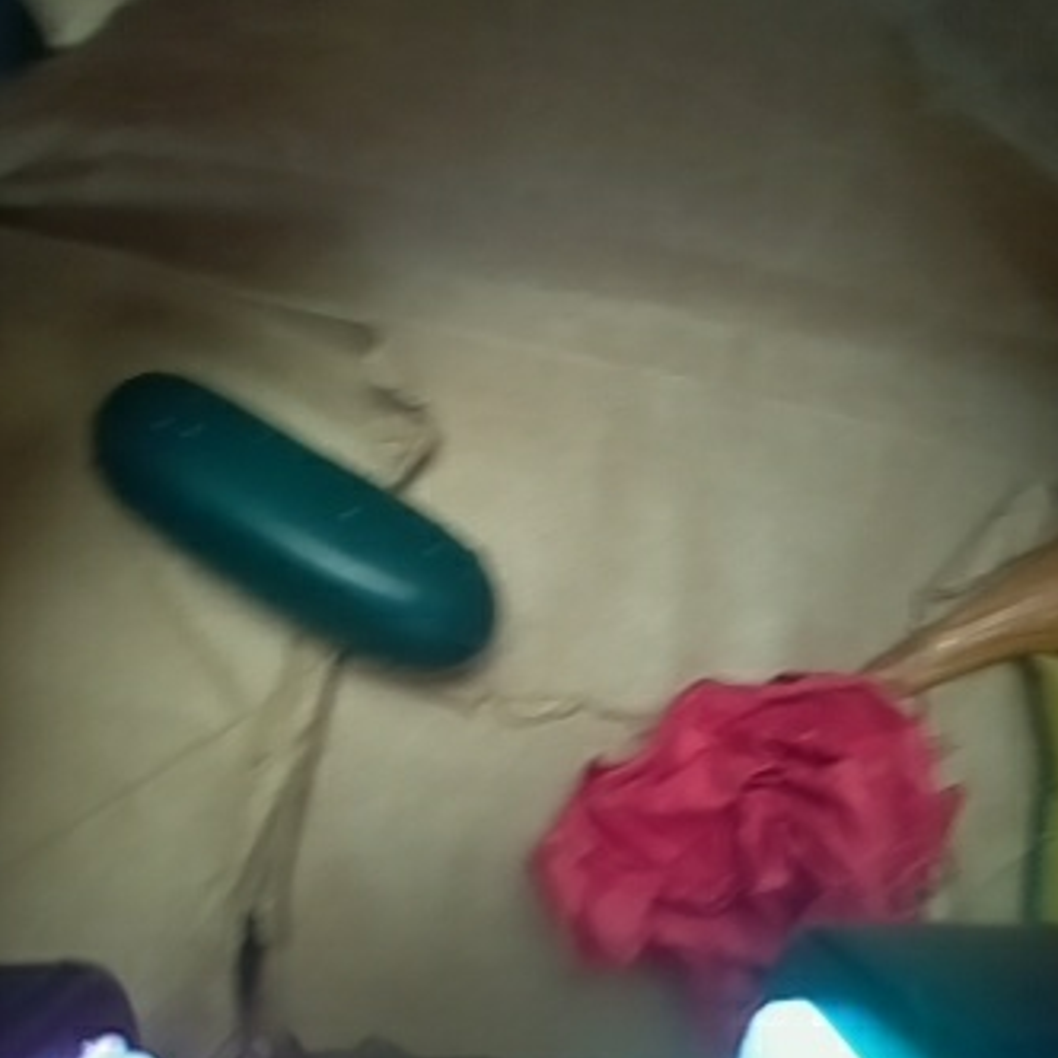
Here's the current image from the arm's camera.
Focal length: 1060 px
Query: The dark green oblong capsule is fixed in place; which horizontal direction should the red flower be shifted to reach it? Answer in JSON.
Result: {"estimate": "left"}
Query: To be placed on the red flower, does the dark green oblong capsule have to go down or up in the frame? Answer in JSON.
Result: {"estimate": "down"}
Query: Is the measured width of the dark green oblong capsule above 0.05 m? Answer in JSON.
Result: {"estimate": false}
